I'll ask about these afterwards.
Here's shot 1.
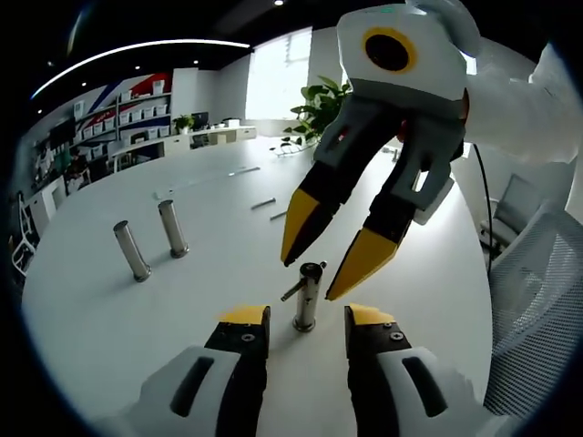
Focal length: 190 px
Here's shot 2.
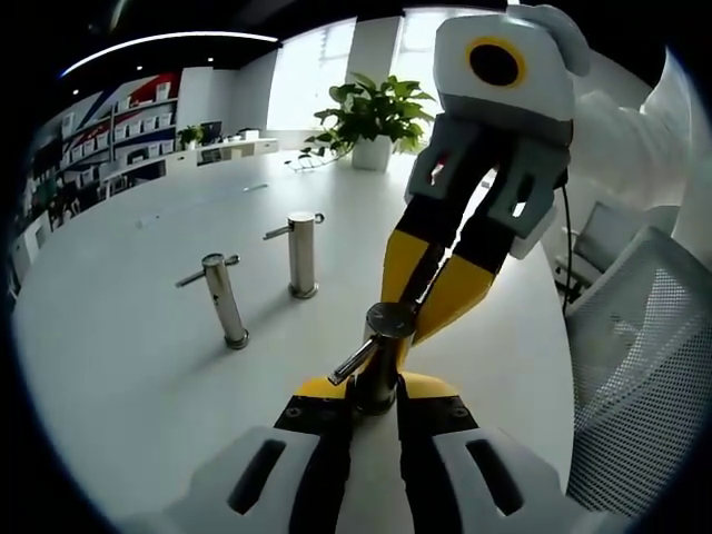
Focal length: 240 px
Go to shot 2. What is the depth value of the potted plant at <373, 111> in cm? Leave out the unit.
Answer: 64.3
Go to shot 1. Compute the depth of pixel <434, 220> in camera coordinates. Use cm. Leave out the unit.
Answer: 33.0
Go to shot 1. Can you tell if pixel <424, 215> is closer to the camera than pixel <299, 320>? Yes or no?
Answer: yes
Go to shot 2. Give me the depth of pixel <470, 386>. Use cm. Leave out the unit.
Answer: 13.3
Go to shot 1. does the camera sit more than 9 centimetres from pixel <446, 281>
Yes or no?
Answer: yes
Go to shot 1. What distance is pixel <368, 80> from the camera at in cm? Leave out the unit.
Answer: 8.9
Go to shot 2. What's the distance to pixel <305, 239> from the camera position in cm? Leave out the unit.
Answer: 16.0
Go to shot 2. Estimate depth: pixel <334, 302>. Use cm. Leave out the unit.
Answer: 18.7
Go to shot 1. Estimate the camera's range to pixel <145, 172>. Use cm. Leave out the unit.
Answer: 50.9
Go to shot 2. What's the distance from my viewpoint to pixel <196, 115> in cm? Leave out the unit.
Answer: 315.5
